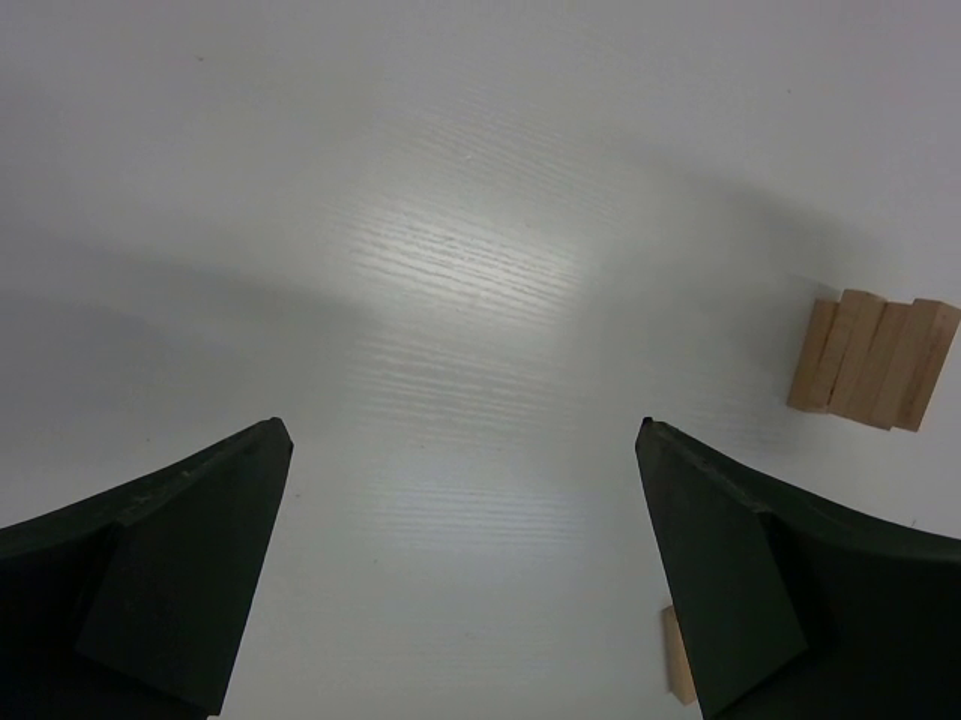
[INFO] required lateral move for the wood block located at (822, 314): Right
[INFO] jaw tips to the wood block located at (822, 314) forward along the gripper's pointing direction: 184 millimeters
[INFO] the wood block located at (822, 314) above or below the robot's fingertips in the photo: Above
